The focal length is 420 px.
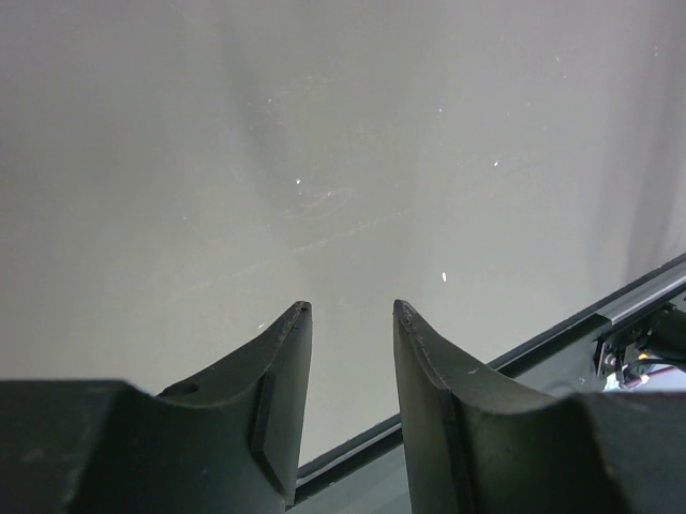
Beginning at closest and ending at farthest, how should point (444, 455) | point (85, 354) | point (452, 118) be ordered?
point (444, 455)
point (85, 354)
point (452, 118)

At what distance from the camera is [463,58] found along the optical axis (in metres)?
0.251

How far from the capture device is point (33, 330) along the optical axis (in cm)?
20.2

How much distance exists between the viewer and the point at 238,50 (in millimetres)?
194

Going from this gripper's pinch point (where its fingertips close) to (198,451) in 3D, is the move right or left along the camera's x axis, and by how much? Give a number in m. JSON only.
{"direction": "left", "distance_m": 0.019}

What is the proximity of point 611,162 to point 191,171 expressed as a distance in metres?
0.342

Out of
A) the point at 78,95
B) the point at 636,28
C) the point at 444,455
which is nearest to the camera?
the point at 444,455

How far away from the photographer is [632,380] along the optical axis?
53.8 cm

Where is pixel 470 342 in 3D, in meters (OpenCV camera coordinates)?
(0.107, 0.074, 0.368)

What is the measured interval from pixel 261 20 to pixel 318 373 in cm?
22.2

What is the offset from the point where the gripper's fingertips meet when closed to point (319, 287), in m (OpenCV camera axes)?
(-0.019, 0.000, 0.121)

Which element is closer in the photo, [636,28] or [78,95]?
[78,95]

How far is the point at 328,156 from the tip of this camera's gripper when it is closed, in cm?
11.7

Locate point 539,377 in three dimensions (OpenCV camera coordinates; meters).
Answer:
(0.205, 0.128, 0.445)

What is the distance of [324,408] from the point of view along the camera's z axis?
0.317 metres

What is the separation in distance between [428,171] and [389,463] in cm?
26.7

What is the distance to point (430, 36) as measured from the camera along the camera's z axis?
0.770 feet

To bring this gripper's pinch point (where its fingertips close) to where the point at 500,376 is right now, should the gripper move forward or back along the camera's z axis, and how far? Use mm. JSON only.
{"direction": "back", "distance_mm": 65}

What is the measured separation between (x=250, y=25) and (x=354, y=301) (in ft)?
0.574

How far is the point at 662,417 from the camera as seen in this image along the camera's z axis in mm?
32

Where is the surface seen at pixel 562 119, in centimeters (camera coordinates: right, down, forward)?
(15.9, -10.3, 30.9)

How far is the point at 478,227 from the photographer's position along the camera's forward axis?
1.032ft

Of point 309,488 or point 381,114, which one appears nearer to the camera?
point 381,114

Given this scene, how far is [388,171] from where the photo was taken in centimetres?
25.9

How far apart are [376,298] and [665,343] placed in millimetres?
394

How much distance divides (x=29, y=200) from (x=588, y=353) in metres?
0.526

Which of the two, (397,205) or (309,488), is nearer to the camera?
(397,205)
